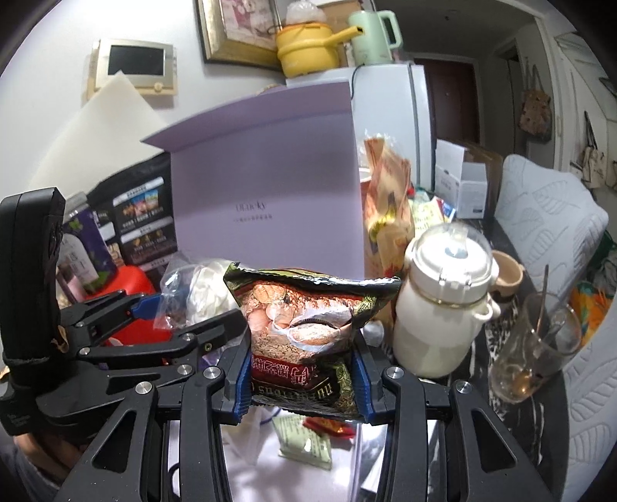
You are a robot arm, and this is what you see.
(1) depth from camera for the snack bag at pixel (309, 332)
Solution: 0.09 m
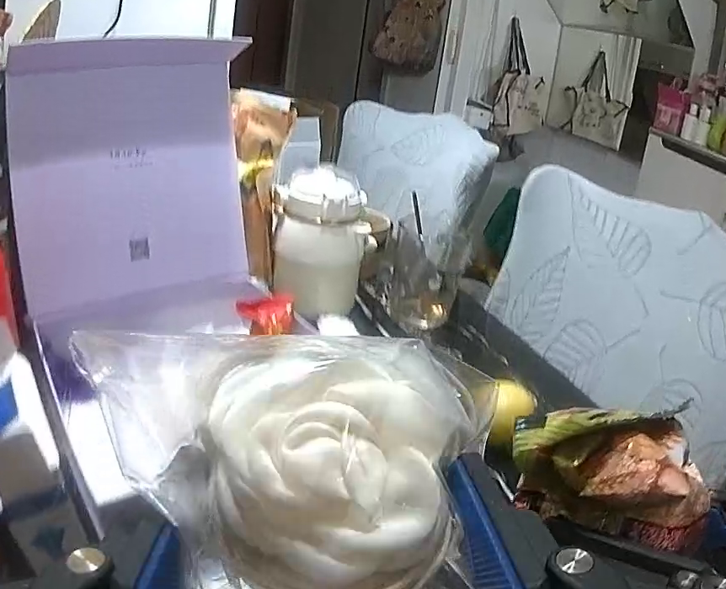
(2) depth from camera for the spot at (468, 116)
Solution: 2.11 m
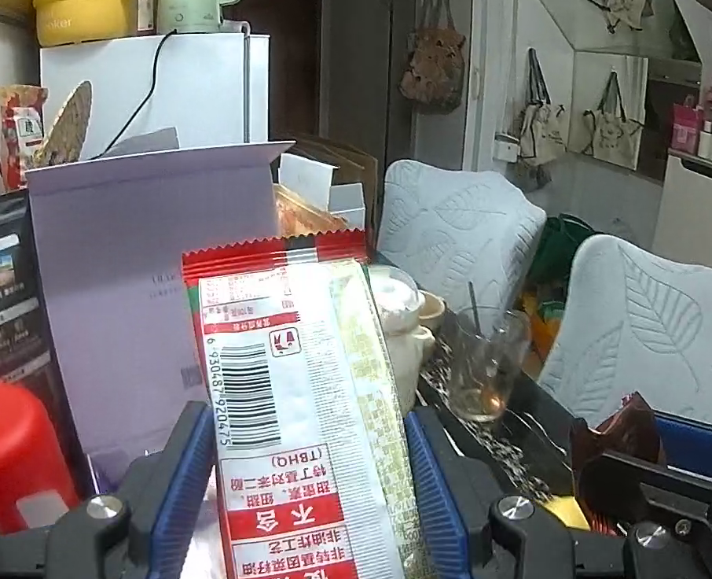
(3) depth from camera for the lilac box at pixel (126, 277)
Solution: 0.37 m
